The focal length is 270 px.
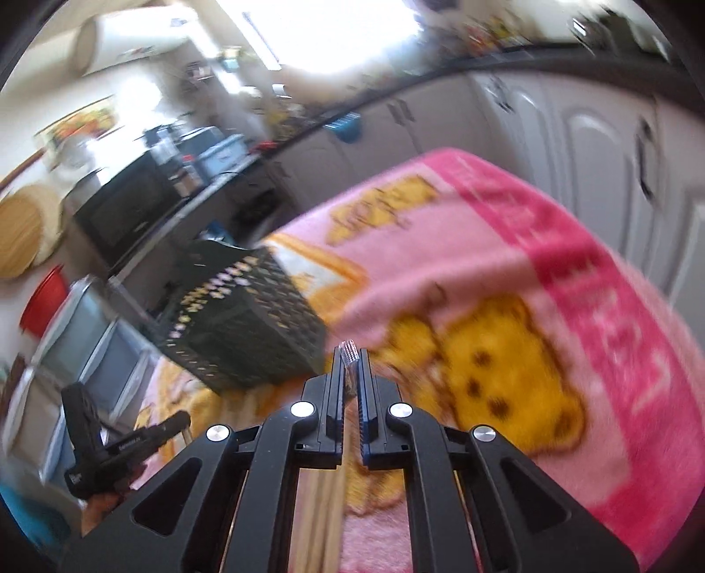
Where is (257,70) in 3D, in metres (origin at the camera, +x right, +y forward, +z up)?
(-0.714, 1.477, 1.687)

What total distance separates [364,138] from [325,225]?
1057mm

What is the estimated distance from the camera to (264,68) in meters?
1.47

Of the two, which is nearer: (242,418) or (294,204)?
(242,418)

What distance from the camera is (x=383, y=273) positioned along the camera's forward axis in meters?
0.33

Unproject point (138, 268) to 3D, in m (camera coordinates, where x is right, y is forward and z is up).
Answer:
(-1.032, 1.022, 0.107)

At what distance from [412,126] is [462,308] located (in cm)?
134.3

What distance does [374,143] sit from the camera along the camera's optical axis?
1.33 metres

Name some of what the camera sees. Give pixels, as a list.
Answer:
- thin clear packet (350, 352)

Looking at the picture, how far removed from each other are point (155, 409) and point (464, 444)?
21.35 inches

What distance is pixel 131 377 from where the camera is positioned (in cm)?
65.9

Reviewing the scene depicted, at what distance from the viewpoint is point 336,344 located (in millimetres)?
286

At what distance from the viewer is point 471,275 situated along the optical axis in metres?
0.25

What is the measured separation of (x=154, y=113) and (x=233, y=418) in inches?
74.47

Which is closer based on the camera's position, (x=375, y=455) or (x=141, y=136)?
(x=375, y=455)

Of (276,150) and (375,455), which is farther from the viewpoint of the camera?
(276,150)

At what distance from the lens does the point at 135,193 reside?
688 millimetres

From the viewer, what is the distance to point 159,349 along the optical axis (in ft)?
0.87
